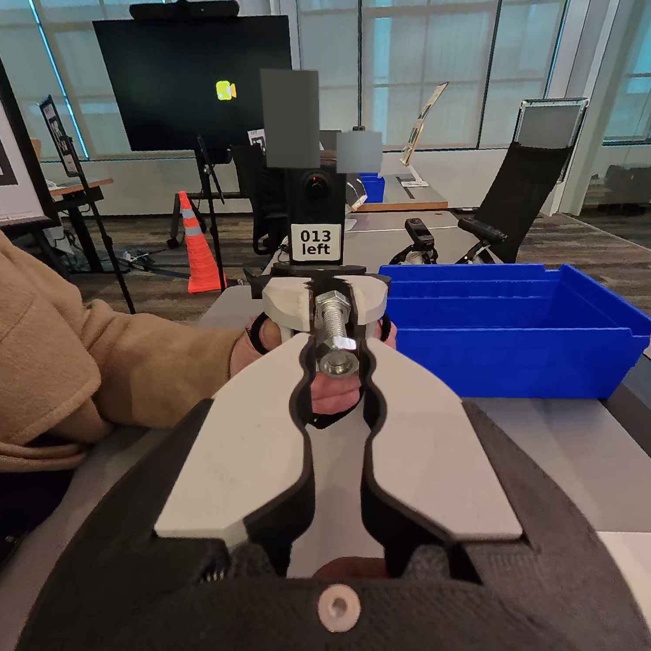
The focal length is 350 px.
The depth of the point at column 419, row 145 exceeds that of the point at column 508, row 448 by 4.77 meters.
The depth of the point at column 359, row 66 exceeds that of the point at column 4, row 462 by 4.28 meters.
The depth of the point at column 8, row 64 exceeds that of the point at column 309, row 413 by 4.49 meters.
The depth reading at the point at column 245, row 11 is 4.22 meters.
